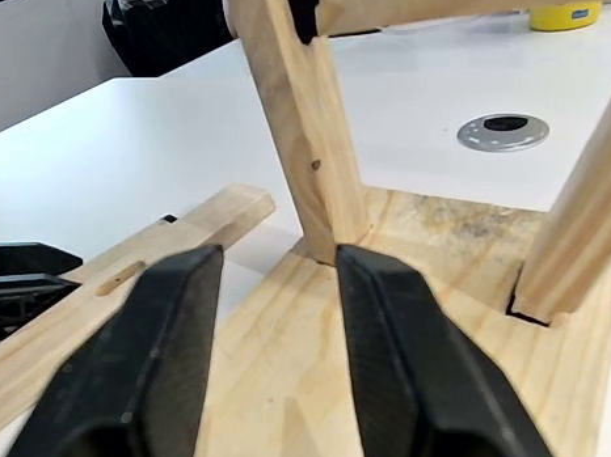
range to the spot at (293, 377):
15.0 centimetres
spatial distance the spot at (574, 13) to the spot at (572, 443):
50.2 centimetres
shallower of the spot at (605, 248) and the spot at (258, 191):
The spot at (605, 248)
the spot at (572, 443) camera depth:
11.7 centimetres
